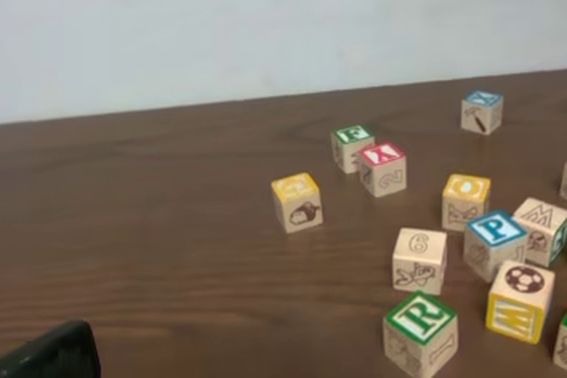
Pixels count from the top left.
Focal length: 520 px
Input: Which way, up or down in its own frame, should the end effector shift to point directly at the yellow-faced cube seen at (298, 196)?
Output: down
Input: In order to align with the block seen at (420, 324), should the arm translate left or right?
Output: right
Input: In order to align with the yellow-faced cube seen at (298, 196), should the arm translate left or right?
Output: left
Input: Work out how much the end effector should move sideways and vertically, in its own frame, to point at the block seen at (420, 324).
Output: right: 0.041 m / down: 0.121 m
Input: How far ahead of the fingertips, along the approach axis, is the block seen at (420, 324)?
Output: approximately 0.139 m
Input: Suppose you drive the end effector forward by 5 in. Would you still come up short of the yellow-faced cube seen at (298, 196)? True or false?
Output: true
